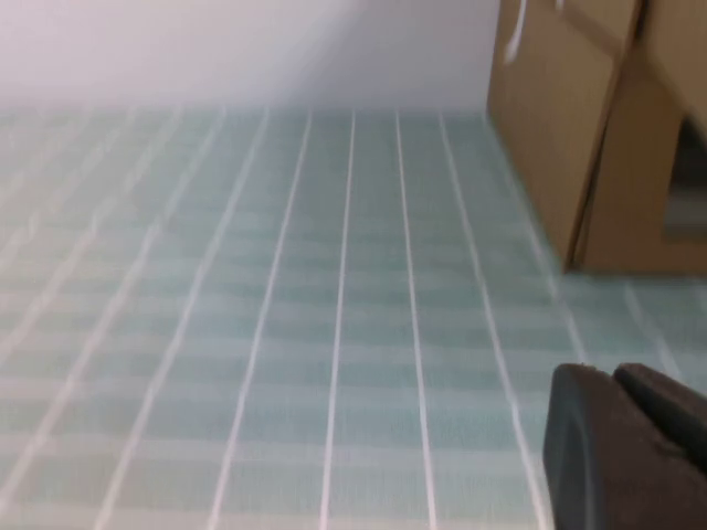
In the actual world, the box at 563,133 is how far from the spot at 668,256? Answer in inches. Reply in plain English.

Best guess: 4.3 inches.

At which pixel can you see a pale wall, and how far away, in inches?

222,45, 27.7 inches

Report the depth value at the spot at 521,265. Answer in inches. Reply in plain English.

It's roughly 18.5 inches from the lens.

